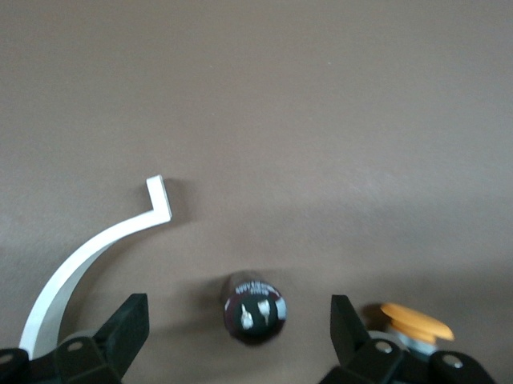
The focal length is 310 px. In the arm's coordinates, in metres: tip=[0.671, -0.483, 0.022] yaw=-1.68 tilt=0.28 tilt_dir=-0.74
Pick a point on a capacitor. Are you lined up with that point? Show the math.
Capacitor: pixel (255, 306)
Spot straight below the gripper: (239, 312)
Gap right in the picture ≈ 0.004 m
Gap up in the picture ≈ 0.009 m
Picture right, in the arm's axes = (cos(yaw), sin(yaw)) = (cos(-1.68), sin(-1.68)) = (-0.109, -0.994)
Picture up, in the arm's axes = (-sin(yaw), cos(yaw)) = (0.994, -0.109)
Move = gap right × picture right + gap up × picture up = 0.004 × (-0.109, -0.994) + 0.009 × (0.994, -0.109) = (0.009, -0.005) m
Target = tip + move = (0.671, -0.483) + (0.009, -0.005) = (0.680, -0.488) m
Length of the move = √(0.009² + (-0.005)²) = 0.010 m
Lined up (within 0.02 m)? 0.010 < 0.02, so yes
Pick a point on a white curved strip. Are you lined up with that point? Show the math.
White curved strip: pixel (89, 256)
Spot straight below the gripper: (239, 312)
Gap right in the picture ≈ -0.077 m
Gap up in the picture ≈ 0.031 m
Picture right, in the arm's axes = (cos(yaw), sin(yaw)) = (cos(-1.68), sin(-1.68)) = (-0.109, -0.994)
Picture up, in the arm's axes = (-sin(yaw), cos(yaw)) = (0.994, -0.109)
Move = gap right × picture right + gap up × picture up = -0.077 × (-0.109, -0.994) + 0.031 × (0.994, -0.109) = (0.039, 0.073) m
Target = tip + move = (0.671, -0.483) + (0.039, 0.073) = (0.710, -0.410) m
Length of the move = √(0.039² + 0.073²) = 0.083 m
Lined up (within 0.02 m)? 0.083 ≥ 0.02, so no
